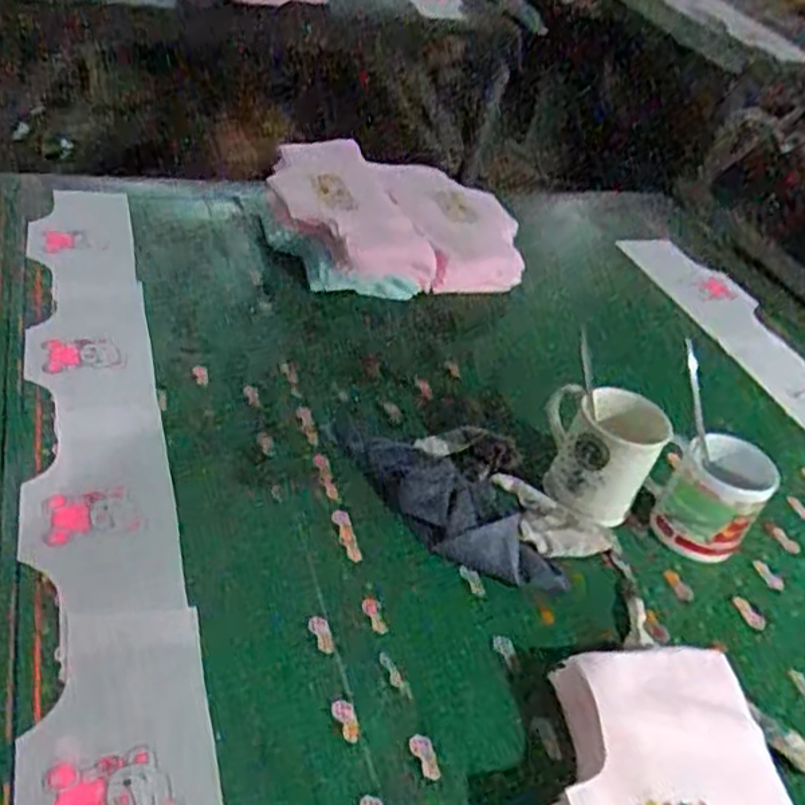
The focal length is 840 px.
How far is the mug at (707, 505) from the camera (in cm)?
81.7
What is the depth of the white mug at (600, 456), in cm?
83.7
